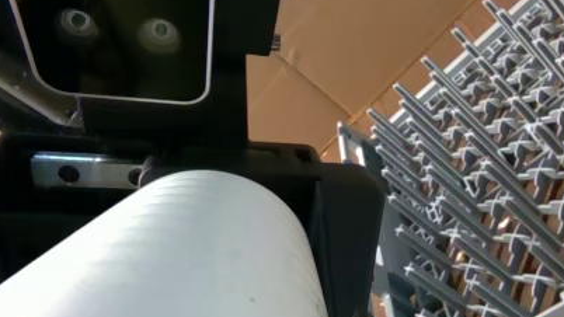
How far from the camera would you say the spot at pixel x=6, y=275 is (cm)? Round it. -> 15 centimeters
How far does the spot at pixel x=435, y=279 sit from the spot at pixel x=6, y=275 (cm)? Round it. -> 39 centimeters
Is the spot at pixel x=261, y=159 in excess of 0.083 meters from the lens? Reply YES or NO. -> YES
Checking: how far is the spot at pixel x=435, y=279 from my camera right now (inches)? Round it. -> 17 inches
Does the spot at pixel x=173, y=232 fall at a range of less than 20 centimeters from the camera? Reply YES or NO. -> YES
